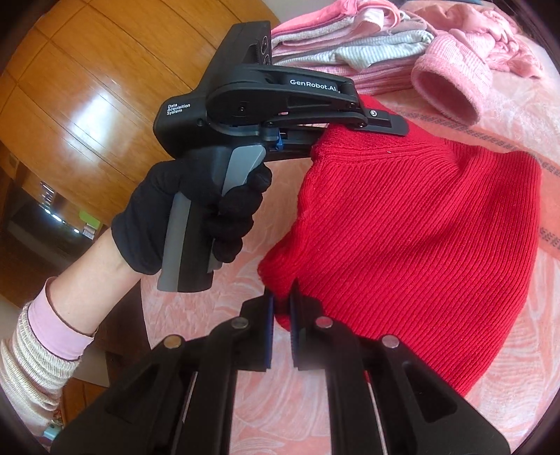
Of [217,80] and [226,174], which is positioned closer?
[217,80]

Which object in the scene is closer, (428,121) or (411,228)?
(411,228)

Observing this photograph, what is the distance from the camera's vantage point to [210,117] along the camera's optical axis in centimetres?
10.5

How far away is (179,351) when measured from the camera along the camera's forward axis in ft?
0.200

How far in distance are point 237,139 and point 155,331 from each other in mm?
449

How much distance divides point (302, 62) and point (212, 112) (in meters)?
0.365

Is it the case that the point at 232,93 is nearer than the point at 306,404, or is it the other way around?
the point at 232,93

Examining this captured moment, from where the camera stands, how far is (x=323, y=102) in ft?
0.333

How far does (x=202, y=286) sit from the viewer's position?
0.141 m

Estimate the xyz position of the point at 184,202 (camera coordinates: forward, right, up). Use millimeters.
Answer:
(131, -63, 18)

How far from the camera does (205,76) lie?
10.2 centimetres

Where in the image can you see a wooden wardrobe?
(70,88)

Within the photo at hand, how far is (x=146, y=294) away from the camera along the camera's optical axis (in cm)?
47.8

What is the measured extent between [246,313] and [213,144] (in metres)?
0.103

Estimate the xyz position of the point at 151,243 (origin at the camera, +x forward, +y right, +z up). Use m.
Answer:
(0.139, -0.097, -0.010)

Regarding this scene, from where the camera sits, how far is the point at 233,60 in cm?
9.9

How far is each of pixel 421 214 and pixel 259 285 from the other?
217 mm

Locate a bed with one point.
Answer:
[525, 350]

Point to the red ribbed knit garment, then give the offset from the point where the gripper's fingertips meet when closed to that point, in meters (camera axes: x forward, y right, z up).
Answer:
(413,224), offset (-0.011, 0.083, 0.040)

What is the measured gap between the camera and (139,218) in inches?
5.32
